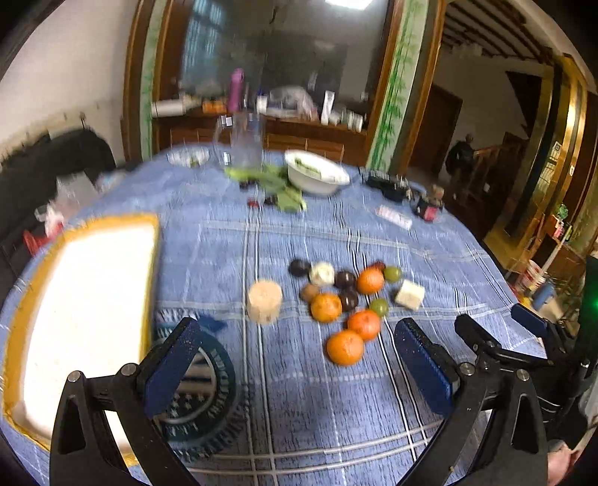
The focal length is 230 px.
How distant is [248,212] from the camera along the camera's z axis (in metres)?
0.378

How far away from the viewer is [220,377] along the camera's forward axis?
173 mm

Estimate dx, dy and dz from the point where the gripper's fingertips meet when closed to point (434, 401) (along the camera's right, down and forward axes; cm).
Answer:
(5.0, 2.0, -7.1)

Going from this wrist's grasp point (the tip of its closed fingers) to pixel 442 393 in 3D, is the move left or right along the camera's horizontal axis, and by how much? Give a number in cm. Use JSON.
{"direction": "right", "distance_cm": 5.0}

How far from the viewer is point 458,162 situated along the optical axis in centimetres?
262.5

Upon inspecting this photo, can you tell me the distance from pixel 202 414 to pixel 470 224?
3.300 meters

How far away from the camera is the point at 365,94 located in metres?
1.046

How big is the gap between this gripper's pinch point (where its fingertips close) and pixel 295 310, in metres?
0.121

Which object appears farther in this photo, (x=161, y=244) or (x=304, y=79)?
(x=304, y=79)

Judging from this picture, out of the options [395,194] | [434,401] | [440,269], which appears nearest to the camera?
[434,401]

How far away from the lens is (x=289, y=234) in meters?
0.354

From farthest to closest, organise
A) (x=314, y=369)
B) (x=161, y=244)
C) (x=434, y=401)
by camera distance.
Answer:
(x=161, y=244)
(x=314, y=369)
(x=434, y=401)

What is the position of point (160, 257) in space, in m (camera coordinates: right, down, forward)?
(-0.186, 0.007, 0.272)

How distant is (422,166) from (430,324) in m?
4.913

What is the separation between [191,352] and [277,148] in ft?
3.813

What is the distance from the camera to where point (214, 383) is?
0.549 ft

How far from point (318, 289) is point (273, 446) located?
16.9 centimetres

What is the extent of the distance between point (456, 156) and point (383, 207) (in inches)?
129.72

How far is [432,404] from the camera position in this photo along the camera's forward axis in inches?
2.35

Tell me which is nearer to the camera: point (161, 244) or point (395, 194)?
point (161, 244)

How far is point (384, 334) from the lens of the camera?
0.239 metres

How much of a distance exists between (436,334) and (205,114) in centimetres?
127.5

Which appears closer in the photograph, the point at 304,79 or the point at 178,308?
the point at 178,308

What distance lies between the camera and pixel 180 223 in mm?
328

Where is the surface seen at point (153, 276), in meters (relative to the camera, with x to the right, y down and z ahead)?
(-0.159, 0.028, 0.217)

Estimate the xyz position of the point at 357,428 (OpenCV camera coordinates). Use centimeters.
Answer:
(5.1, 15.4, 15.1)

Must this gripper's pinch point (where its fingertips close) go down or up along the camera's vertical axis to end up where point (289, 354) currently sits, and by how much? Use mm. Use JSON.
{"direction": "down", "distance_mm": 63}
